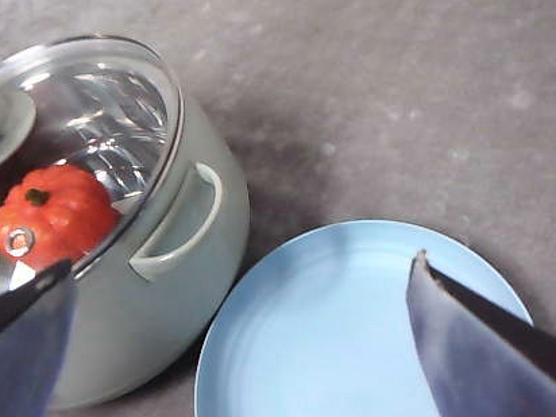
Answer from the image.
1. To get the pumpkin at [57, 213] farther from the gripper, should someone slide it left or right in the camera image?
left
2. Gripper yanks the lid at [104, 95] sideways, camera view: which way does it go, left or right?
right
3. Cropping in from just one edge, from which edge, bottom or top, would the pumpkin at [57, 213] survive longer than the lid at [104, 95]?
top
